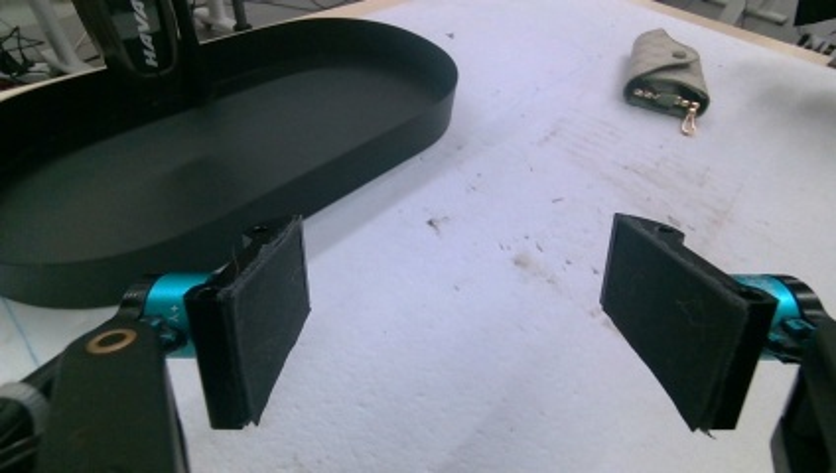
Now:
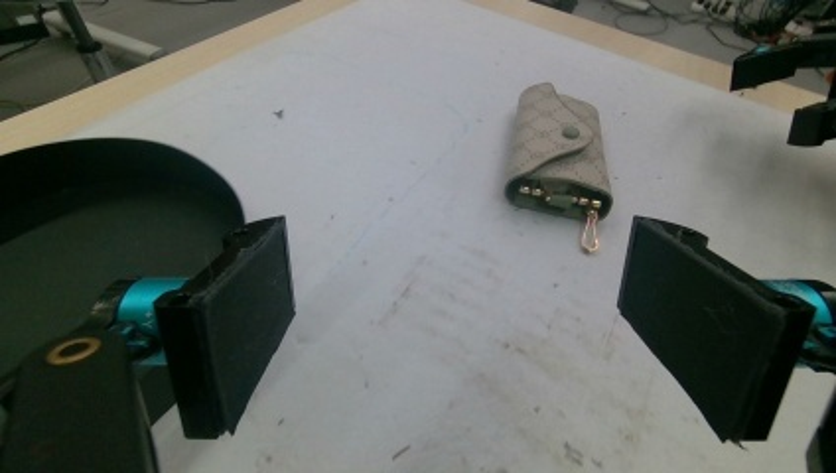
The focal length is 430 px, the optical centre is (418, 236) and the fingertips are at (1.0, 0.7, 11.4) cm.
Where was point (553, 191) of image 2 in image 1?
[662, 90]
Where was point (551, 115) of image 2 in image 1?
[663, 45]
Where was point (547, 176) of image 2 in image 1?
[659, 77]
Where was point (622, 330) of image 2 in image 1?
[712, 174]
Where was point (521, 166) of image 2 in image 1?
[639, 70]
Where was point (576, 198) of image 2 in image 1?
[679, 99]
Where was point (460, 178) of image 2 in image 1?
[587, 84]
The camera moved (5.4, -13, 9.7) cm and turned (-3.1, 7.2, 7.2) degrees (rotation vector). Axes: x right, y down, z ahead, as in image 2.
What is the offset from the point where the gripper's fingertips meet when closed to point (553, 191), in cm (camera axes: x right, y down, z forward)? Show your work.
Match in image 1: (662, 90)
Lens distortion: small
With the camera's turn undone = (662, 90) rotated by (3.1, -7.2, -7.2) degrees = (579, 48)
Disparity in y = 48 - 191 = -143 px
Pixels from centre = 48 - 236 = -188 px
Depth = (focal length · move down - pixels from centre · move ahead) / disparity = (430 · (-13) - (-188) · 9.7) / (-143) = (-5590 - (-1823.6)) / (-143) = -3766.4 / (-143) = 26.3 cm
Right of the camera = (x - centre x) · depth / focal length = (553 - 418) · 26.3 / 430 = 8.3 cm
Down from the camera = (y - centre y) · depth / focal length = (191 - 236) · 26.3 / 430 = -2.8 cm
From the fingertips = (right, down, depth) - fingertips = (8.3, -2.8, 26.3) - (1.0, 0.7, 11.4) = (7.3, -3.5, 14.9) cm
Would the fingertips close on that exact spot? no
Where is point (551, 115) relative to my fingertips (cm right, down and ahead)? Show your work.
Match in image 1: (663, 45)
Lens distortion: small
With the camera's turn undone = (663, 45) rotated by (3.1, -7.2, -7.2) degrees = (576, 3)
Disparity in y = 3 - 115 = -112 px
Pixels from centre = 3 - 236 = -233 px
Depth = (focal length · move down - pixels from centre · move ahead) / disparity = (430 · (-13) - (-233) · 9.7) / (-112) = (-5590 - (-2260.1)) / (-112) = -3329.9 / (-112) = 29.7 cm
Right of the camera = (x - centre x) · depth / focal length = (551 - 418) · 29.7 / 430 = 9.2 cm
Down from the camera = (y - centre y) · depth / focal length = (115 - 236) · 29.7 / 430 = -8.4 cm
From the fingertips = (right, down, depth) - fingertips = (9.2, -8.4, 29.7) - (1.0, 0.7, 11.4) = (8.2, -9.1, 18.3) cm
Would the fingertips close on that exact spot? no
